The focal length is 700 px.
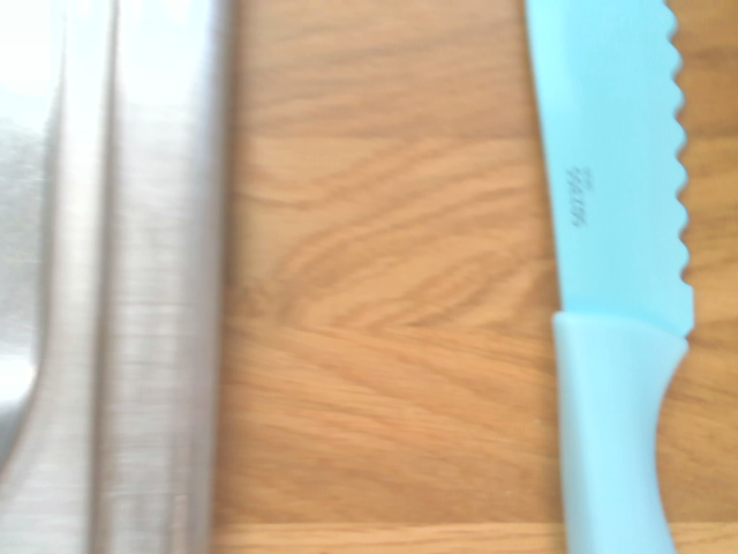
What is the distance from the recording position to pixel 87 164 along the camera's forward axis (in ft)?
0.570

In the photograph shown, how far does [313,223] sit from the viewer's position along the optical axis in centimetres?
18.9

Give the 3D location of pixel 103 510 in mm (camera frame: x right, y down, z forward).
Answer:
(-65, 58, 171)

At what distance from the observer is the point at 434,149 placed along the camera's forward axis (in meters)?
0.190

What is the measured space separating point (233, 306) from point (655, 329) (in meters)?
0.112

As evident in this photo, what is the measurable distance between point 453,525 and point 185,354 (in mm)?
84

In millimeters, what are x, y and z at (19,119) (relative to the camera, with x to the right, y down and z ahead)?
(-87, -38, 176)

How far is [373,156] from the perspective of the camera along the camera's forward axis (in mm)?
189

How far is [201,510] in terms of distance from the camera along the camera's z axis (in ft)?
0.580

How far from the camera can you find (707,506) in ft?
0.623

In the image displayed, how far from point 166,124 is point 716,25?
146 mm

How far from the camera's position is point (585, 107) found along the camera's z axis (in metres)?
0.186

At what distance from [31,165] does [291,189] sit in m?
0.064

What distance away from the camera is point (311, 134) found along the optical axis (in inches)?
7.43

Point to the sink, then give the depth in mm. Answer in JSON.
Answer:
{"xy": [128, 347], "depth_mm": 171}
